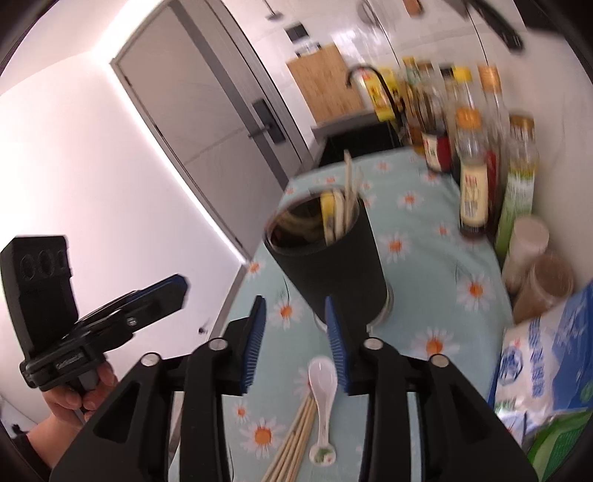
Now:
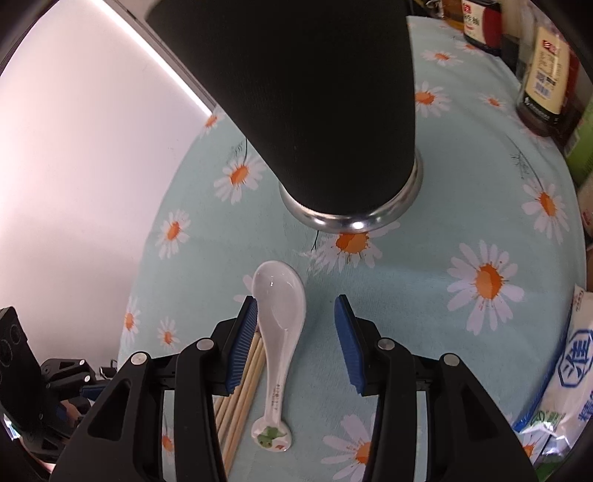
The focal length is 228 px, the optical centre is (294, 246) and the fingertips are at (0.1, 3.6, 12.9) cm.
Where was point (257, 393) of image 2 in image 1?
[311, 431]
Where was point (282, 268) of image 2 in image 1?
[325, 360]
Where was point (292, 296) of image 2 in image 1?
[329, 373]
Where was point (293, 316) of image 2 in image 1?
[331, 384]
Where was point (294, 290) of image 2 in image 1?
[330, 369]
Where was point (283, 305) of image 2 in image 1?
[324, 378]
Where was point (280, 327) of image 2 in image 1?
[323, 391]
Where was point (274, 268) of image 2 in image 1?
[320, 360]
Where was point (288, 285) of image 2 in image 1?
[326, 367]
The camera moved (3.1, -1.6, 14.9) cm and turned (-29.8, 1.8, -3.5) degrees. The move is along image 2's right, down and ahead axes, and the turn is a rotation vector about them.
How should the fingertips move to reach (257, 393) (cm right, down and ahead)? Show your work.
Match in image 1: (311, 431)
Lens distortion: too large to triangulate
Estimated depth: about 13.9 cm
Right of the camera: about -2.7 cm
Down from the camera: about 10.7 cm
From the fingertips = (right, down, depth) - fingertips = (-2.7, 10.7, 13.9) - (0.1, 3.6, 12.9) = (-2.8, 7.1, 1.0) cm
Between the fingers? no
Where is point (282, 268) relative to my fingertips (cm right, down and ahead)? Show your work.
Match in image 1: (325, 360)
Lens distortion: too large to triangulate
Estimated depth: about 13.4 cm
Right of the camera = (x - centre x) * depth / focal length = (282 - 294) * 13.4 / 228 = -0.7 cm
Down from the camera = (y - centre y) * depth / focal length = (268 - 246) * 13.4 / 228 = 1.3 cm
From the fingertips = (right, down, depth) - fingertips = (-0.7, 1.3, 13.4) - (0.1, 3.6, 12.9) = (-0.8, -2.3, 0.5) cm
Between the fingers? no
